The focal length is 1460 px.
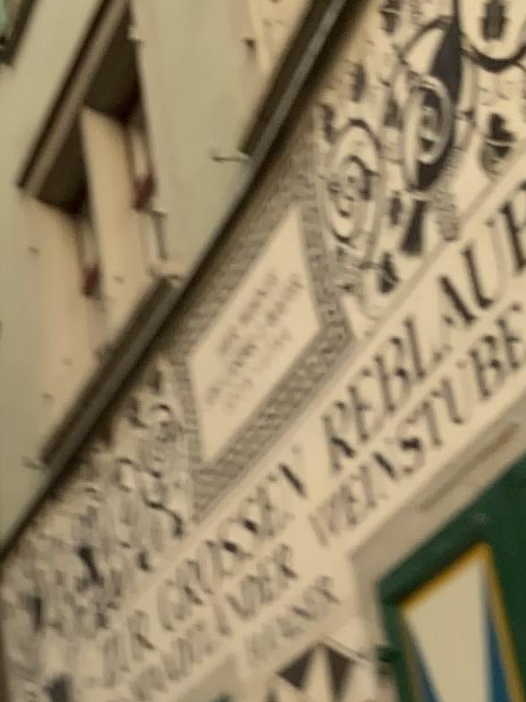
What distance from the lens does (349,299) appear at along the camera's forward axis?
4.23 meters

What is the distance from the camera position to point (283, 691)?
450cm

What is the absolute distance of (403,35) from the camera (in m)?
3.94

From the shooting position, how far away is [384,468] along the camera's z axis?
397cm

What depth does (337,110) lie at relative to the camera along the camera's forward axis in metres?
4.36
